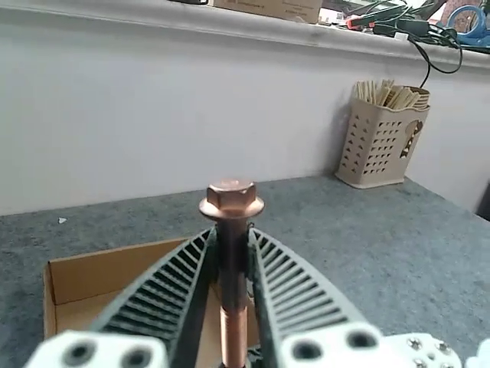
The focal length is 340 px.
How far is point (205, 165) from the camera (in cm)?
56.2
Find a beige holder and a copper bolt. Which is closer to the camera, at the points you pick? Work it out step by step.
Beige holder: pixel (381, 138), depth ≈ 63.2 cm
Copper bolt: pixel (232, 201), depth ≈ 11.7 cm
Compare the depths: 11.7 < 63.2
Closer: copper bolt
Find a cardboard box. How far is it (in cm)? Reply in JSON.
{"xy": [82, 283], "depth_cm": 34.2}
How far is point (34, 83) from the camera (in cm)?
39.7
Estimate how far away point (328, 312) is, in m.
0.086
